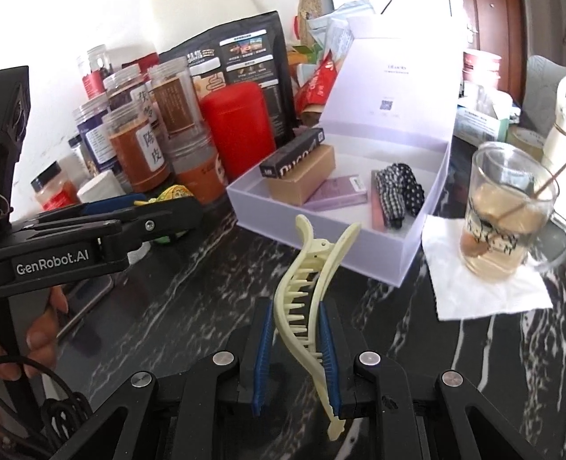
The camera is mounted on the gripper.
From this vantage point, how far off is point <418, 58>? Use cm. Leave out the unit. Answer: 36.1
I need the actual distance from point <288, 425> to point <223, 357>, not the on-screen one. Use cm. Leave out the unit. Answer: 14.2
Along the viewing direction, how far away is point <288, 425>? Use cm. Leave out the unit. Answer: 16.6
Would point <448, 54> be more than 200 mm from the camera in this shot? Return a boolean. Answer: true
